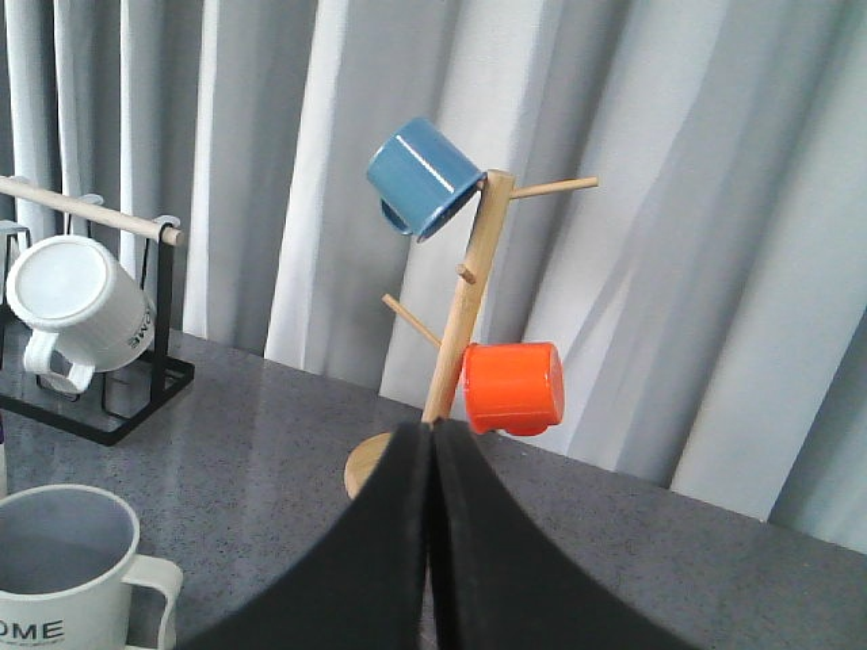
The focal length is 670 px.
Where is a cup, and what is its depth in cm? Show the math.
Position in the image: (86, 310)
Edge pixels: (31, 247), (110, 370)
Size in pixels = sqrt((110 - 31)**2 + (370 - 247)**2) = 146 px
Actual size ~ 11.4 cm
Distance from the camera = focal length * actual size / size in pixels = 670 * 11.4 / 146 = 52.3 cm
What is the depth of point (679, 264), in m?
0.60
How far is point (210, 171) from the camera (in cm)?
66.6
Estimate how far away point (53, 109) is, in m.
0.71
